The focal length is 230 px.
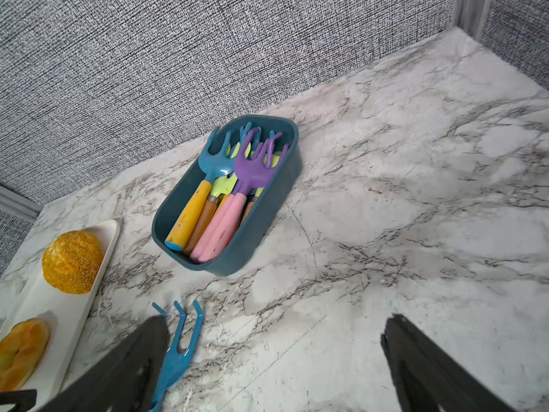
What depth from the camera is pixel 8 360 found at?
1.227ft

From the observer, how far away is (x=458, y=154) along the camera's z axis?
294 mm

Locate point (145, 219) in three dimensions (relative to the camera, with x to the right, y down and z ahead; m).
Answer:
(-0.267, 0.026, 0.480)

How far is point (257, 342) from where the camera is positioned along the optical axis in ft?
0.886

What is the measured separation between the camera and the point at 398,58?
0.433 meters

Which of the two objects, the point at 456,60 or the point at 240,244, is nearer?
the point at 240,244

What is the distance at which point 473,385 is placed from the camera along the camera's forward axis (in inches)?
2.48

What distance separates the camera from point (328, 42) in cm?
43.8

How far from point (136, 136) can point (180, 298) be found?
40.0 cm

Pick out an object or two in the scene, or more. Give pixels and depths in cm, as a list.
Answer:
- rake [173, 369]: 28.9 cm
- white tray [71, 303]: 42.3 cm
- storage box [240, 257]: 29.8 cm

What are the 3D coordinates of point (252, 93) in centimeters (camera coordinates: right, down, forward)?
(-4.8, -22.6, 49.1)

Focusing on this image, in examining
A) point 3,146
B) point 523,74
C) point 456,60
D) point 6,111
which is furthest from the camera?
point 3,146

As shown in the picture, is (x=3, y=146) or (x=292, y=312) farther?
(x=3, y=146)

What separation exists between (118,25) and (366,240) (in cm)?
52.0

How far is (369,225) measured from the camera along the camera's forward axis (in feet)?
0.949

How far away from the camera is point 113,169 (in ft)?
2.025

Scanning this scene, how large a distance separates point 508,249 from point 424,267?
0.249ft

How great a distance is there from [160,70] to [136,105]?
101 millimetres
